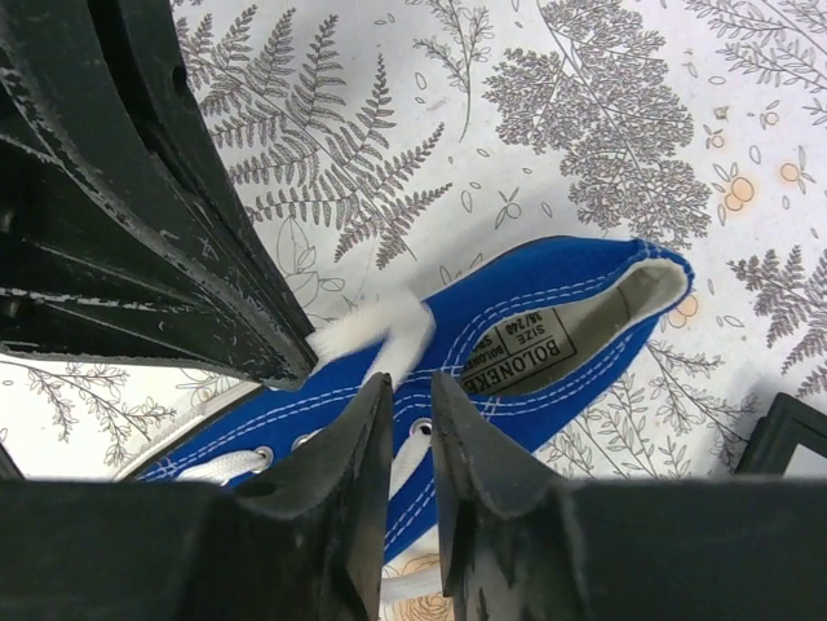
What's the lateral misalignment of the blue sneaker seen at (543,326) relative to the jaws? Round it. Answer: Right 5 centimetres.
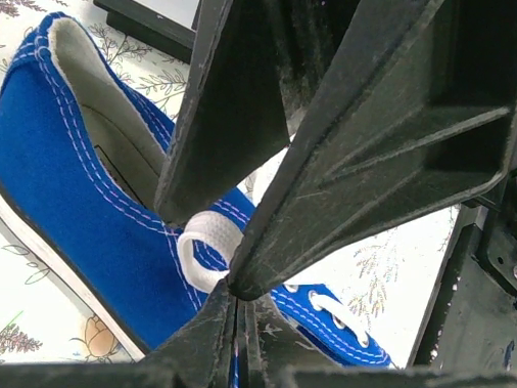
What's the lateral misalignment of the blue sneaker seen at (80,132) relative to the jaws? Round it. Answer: Left 6 centimetres.
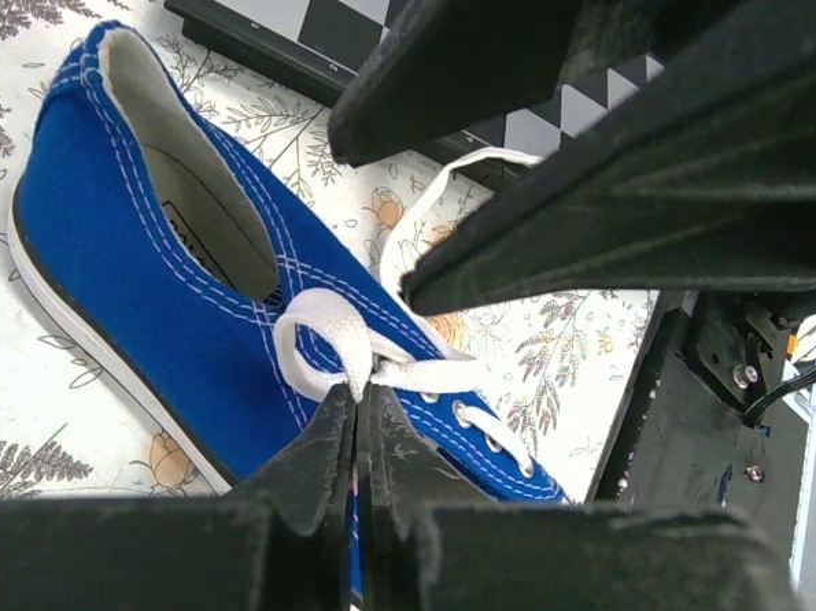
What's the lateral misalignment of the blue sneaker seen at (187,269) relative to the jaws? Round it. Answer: Left 5 centimetres.
